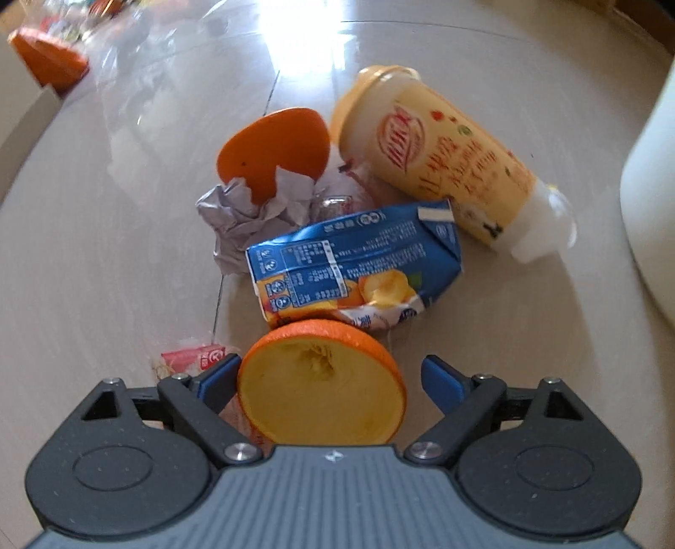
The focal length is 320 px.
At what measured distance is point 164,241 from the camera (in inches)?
9.92

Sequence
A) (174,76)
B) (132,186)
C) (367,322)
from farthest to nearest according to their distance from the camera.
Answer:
(174,76) > (132,186) > (367,322)

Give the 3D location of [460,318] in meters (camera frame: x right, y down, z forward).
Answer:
(0.081, 0.028, 0.194)

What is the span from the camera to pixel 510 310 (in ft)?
0.63

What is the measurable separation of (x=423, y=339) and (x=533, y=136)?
0.783 ft

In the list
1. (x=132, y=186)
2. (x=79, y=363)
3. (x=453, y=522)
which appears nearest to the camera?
(x=453, y=522)

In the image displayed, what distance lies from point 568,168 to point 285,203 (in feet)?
0.88

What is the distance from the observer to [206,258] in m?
0.24

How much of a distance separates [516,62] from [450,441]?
479 mm

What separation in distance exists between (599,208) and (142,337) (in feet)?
1.38

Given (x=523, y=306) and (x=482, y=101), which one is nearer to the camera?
(x=523, y=306)

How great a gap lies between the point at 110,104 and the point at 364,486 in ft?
2.08

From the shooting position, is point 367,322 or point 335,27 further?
point 335,27

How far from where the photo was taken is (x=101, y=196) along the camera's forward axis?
0.29m

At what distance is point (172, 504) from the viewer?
0.04 metres

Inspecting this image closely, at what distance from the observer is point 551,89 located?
11.14 inches

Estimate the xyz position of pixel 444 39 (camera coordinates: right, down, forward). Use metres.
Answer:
(0.156, -0.345, 0.341)

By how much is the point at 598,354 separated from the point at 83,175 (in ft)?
2.02

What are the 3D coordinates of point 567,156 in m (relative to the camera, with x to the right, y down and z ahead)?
(0.232, -0.122, 0.236)

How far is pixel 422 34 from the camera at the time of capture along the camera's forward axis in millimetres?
348

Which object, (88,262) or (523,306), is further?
(88,262)

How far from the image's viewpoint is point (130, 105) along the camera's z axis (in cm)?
37.2

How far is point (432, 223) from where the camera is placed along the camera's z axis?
0.565ft
